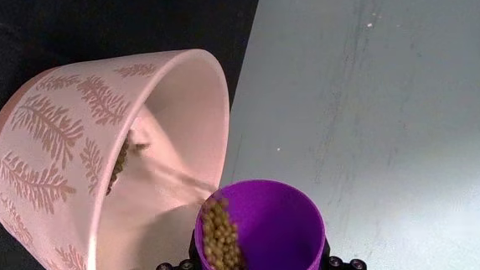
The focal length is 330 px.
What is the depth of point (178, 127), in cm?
23.0
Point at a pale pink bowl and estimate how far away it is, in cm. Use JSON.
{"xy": [57, 136], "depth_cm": 12.8}
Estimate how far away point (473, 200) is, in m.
0.64
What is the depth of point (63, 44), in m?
0.18
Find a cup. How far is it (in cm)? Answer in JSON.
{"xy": [279, 221], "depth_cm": 16.8}
